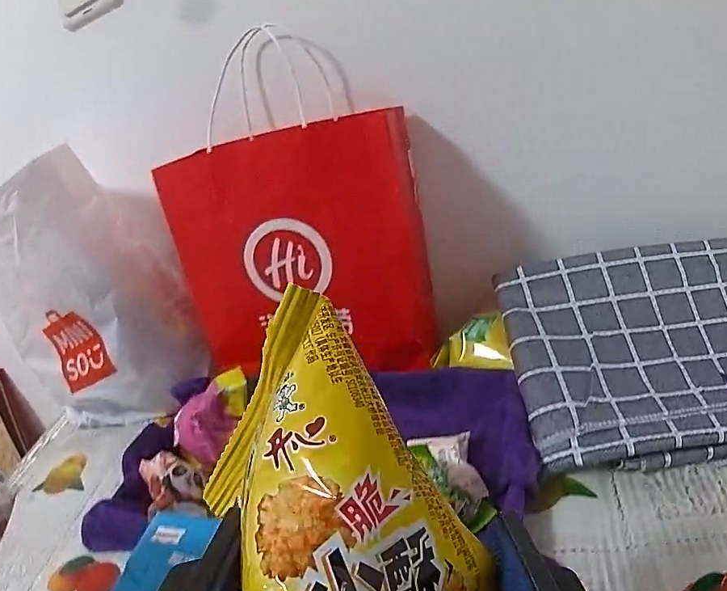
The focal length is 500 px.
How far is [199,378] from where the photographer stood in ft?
1.70

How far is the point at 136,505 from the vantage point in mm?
358

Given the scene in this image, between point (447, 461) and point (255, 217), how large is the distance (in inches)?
10.40

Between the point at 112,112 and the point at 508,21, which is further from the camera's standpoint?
the point at 112,112

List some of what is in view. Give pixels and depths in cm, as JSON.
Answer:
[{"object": "yellow triangular snack bag", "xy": [355, 536], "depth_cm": 7.7}, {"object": "folded checked cloth", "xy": [663, 343], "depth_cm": 40.4}]

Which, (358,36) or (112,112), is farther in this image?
(112,112)

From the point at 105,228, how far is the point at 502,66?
1.410ft

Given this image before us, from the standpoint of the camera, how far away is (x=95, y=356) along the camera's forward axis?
49.3cm

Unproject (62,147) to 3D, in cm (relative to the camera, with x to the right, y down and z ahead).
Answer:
(-31.8, -17.4, 44.9)

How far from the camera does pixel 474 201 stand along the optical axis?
1.668ft

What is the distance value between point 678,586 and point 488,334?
290 mm

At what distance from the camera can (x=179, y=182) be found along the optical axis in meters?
0.43

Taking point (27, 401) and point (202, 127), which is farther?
point (27, 401)

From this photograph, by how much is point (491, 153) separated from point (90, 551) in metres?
0.54

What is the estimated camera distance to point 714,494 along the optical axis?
0.29 m

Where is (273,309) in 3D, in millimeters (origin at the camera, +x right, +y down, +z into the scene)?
(-87, 12, 477)

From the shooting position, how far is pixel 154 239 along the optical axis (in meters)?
0.58

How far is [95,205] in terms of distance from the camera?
46.8 cm
